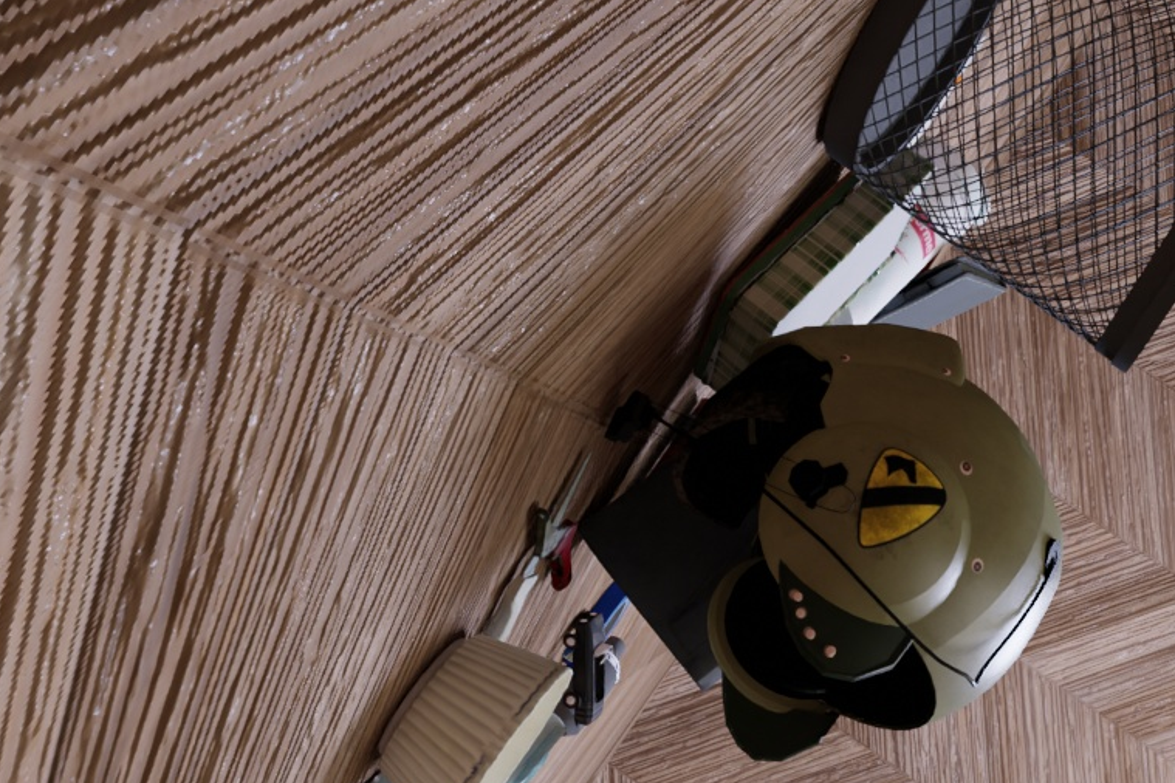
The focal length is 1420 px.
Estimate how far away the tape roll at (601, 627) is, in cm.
128.9
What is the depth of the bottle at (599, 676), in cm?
134.3
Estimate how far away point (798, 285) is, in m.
0.956
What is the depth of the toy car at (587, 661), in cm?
120.0
